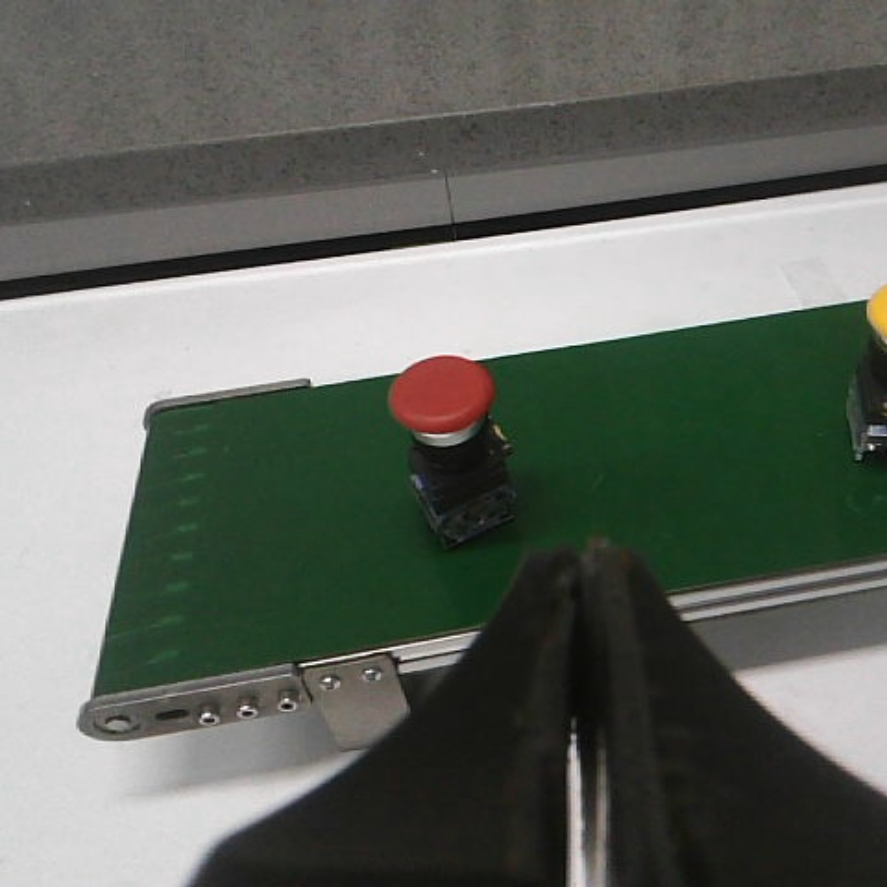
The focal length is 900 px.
**Question:** The green conveyor belt at (693, 448) is how far from the red button at (438, 396)? Round it. Tell me briefly.
**Answer:** ~13cm

**Question:** Could you check which is nearer to the camera, the green conveyor belt at (693, 448) or the red button at (438, 396)? Answer in a sentence.
**Answer:** That's the red button.

**Question:** Is the red button at (438, 396)'s width bigger than 1.6cm?
**Answer:** Yep.

